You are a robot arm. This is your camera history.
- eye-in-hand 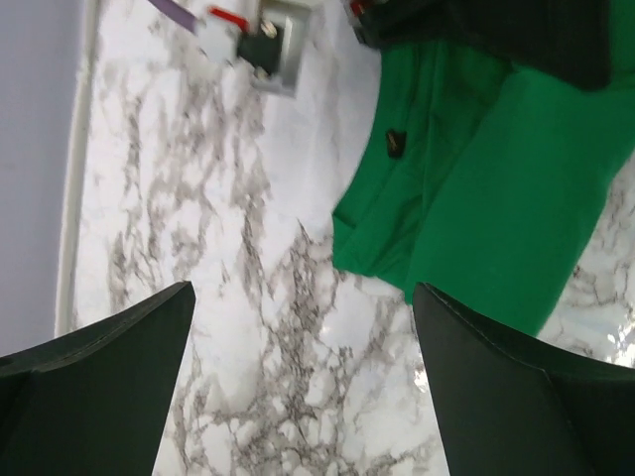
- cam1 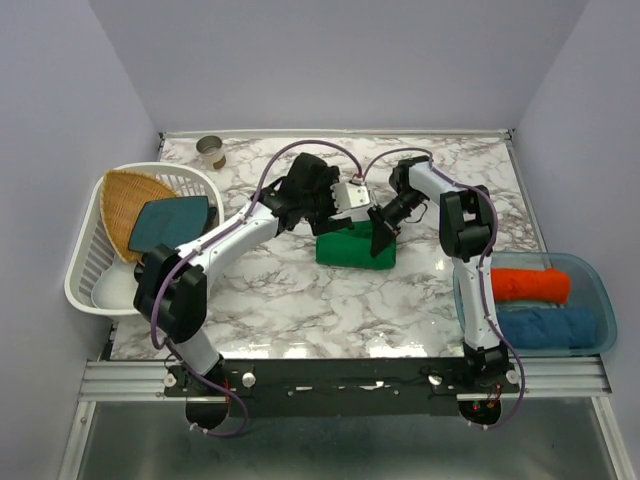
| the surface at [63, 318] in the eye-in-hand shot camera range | 49 centimetres |
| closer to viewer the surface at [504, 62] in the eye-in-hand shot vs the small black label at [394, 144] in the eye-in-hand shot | the surface at [504, 62] in the eye-in-hand shot |
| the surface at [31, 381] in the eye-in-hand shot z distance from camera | 6 centimetres |
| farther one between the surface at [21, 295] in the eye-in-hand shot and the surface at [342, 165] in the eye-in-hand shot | the surface at [21, 295] in the eye-in-hand shot |
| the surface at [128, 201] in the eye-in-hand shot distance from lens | 41 centimetres |
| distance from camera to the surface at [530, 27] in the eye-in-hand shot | 17 centimetres |
